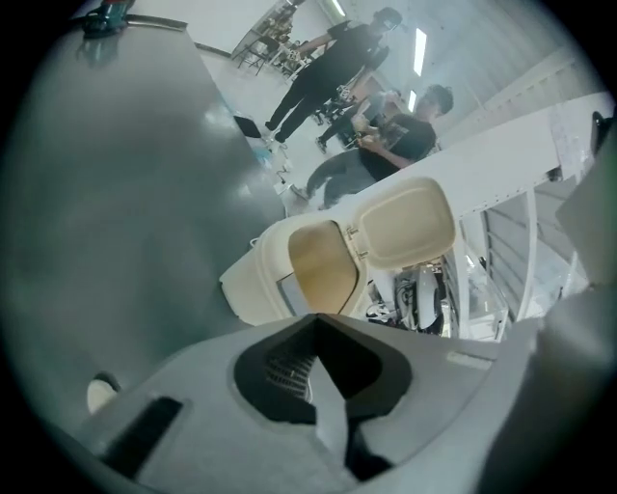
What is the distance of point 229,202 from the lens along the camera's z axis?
0.498 metres

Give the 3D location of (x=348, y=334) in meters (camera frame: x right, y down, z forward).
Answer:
(0.022, 0.051, 0.075)

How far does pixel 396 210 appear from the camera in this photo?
0.994 feet

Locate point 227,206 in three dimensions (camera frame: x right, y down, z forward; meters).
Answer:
(-0.303, -0.143, 0.481)

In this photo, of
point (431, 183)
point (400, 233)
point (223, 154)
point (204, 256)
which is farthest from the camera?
point (223, 154)

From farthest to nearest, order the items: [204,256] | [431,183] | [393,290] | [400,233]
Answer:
[393,290], [204,256], [400,233], [431,183]

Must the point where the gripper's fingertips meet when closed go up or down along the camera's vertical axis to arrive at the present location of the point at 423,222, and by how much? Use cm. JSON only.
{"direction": "up", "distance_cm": 10.6}

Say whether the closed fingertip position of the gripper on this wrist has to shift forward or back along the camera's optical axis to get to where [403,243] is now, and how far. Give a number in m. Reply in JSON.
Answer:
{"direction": "forward", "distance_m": 0.205}

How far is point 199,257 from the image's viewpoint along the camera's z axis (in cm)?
36.1

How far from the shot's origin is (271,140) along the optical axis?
1.329 meters

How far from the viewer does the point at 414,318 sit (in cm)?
69.6

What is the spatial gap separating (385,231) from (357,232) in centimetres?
7.1

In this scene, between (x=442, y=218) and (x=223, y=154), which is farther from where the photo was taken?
(x=223, y=154)

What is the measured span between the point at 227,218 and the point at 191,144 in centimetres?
37.1

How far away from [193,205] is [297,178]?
127.7 cm

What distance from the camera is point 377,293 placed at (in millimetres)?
846

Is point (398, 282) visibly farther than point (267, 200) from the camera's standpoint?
Yes

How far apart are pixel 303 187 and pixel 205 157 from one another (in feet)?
3.756

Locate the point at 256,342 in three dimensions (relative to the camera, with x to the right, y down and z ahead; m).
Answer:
(-0.028, 0.052, 0.067)

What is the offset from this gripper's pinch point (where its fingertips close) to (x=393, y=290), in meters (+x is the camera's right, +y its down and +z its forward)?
(0.525, 0.233, 0.716)

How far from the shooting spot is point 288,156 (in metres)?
1.512

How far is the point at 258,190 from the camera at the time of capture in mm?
636

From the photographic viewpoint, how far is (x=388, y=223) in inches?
12.78

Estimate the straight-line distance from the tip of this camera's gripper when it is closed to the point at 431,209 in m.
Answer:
0.319

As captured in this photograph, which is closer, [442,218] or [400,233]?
[442,218]

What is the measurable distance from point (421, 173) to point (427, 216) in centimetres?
23.6

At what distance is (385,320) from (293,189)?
1.359 metres
